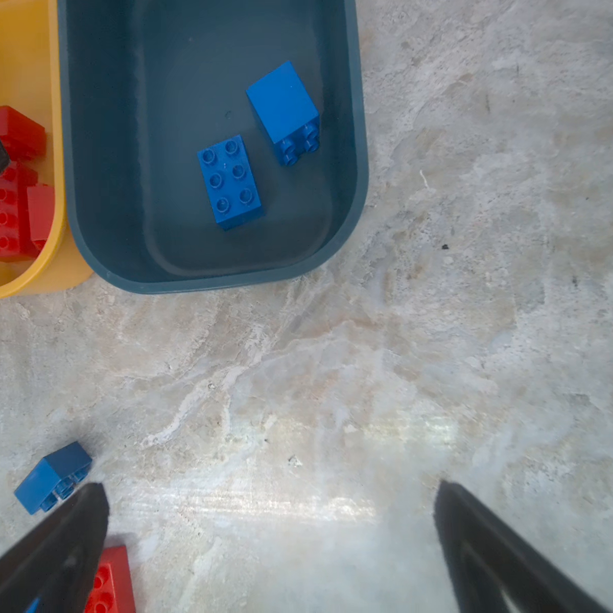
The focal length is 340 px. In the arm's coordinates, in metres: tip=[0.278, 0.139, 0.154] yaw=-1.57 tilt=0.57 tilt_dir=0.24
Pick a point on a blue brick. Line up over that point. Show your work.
Blue brick: pixel (282, 103)
Where the gripper would land: (301, 403)
Offset right in the picture ≈ -0.008 m
Offset up in the picture ≈ 0.174 m
Picture right, in the arm's axes = (cos(yaw), sin(yaw)) = (cos(-1.57), sin(-1.57)) = (0.001, -1.000)
Picture up, in the arm's axes = (-sin(yaw), cos(yaw)) = (1.000, 0.001)
Move = offset right × picture right + offset up × picture up = -0.008 × (0.001, -1.000) + 0.174 × (1.000, 0.001) = (0.174, 0.008) m
New position = tip + move = (0.278, 0.139) + (0.174, 0.008) = (0.452, 0.147) m
Length of the move = √(0.174² + 0.008²) = 0.174 m
Lined up to begin with (within 0.02 m)? 0.174 ≥ 0.02, so no
